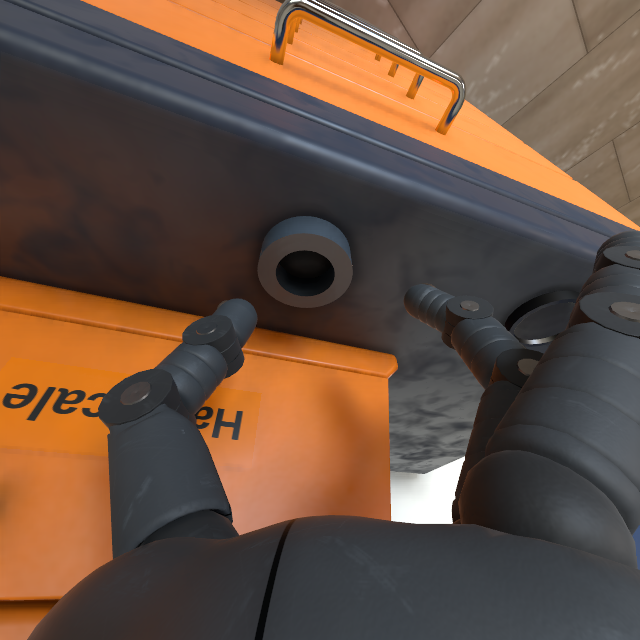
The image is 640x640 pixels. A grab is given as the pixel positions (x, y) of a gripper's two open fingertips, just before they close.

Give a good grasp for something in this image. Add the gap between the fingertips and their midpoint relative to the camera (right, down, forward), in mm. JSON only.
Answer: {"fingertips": [[240, 257], [370, 263]], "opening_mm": 69, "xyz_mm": [-7, -32, 154]}

